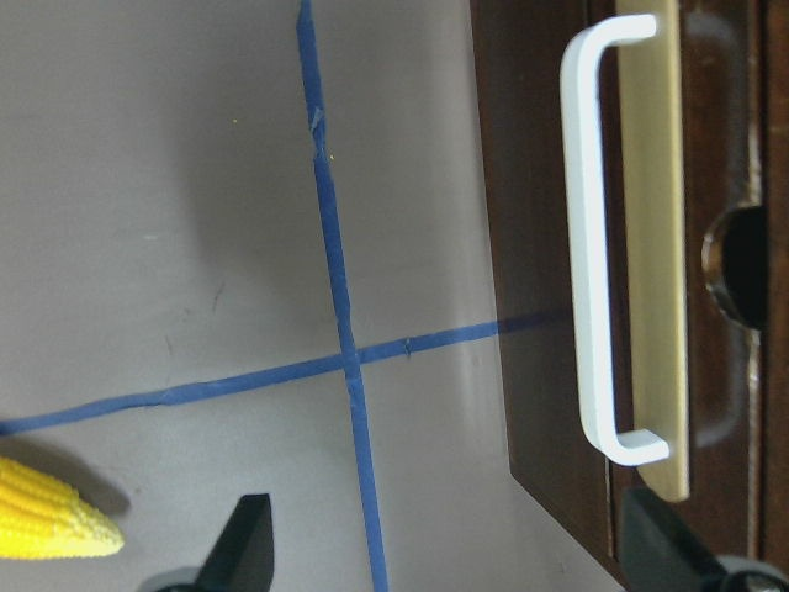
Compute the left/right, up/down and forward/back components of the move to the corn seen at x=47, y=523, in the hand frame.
left 7.4 inches, then down 2.7 inches, then forward 4.6 inches
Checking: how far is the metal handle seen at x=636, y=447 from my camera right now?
9.0 inches
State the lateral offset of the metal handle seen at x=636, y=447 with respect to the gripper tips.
right 3.2 inches
